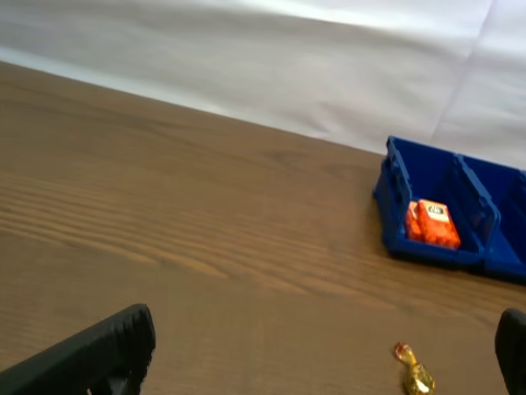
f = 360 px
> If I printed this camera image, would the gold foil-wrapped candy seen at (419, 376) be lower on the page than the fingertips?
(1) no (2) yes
(2) yes
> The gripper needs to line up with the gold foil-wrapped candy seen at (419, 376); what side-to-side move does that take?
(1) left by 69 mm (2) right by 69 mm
(2) right by 69 mm
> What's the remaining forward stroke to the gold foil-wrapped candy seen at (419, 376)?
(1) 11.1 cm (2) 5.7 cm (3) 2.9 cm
(1) 11.1 cm
